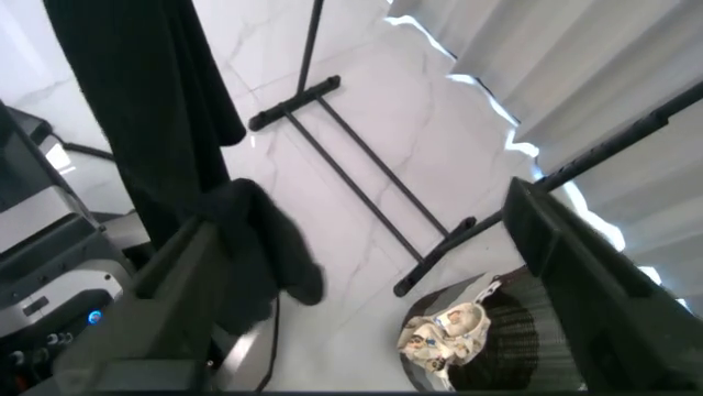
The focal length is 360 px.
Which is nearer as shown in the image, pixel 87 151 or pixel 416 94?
pixel 87 151

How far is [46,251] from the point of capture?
0.454m

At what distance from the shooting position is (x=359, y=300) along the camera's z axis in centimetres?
105.7

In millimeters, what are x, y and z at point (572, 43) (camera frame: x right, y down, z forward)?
(779, -536, 1213)

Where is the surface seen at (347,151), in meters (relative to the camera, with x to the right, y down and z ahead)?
(-0.002, -0.166, 1.261)

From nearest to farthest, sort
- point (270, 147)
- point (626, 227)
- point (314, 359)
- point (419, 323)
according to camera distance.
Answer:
point (419, 323) → point (314, 359) → point (270, 147) → point (626, 227)

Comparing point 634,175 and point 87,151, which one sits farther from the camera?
point 634,175

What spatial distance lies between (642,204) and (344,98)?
1.200 m

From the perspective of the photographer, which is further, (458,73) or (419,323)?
(458,73)

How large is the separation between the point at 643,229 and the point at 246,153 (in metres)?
1.517

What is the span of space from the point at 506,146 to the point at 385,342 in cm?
96.2

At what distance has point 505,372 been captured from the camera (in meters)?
1.004

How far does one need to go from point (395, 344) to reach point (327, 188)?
0.525m

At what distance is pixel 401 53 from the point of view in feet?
5.064

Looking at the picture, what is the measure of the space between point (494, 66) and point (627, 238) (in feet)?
2.914

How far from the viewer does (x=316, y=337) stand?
0.987 metres

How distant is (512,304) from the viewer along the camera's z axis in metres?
1.012

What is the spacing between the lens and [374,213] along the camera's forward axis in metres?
1.186

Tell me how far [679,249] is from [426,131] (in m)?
1.003

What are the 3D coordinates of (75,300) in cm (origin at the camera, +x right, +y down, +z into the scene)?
(-34.7, 13.0, 44.5)

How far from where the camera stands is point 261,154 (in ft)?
3.830

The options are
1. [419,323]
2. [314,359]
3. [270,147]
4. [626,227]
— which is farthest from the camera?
[626,227]

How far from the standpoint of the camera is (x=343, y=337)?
1.005 meters
